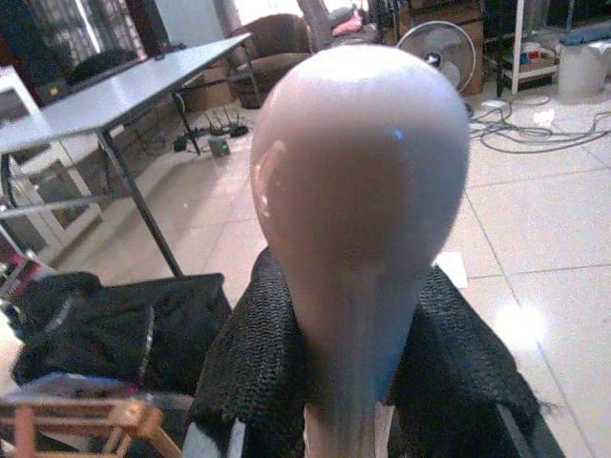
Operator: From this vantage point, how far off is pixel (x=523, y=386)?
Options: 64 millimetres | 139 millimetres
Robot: 64 millimetres
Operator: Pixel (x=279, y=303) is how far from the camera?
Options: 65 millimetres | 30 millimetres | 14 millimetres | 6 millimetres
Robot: 65 millimetres
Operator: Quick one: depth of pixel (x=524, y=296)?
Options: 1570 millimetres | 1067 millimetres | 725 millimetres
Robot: 1067 millimetres
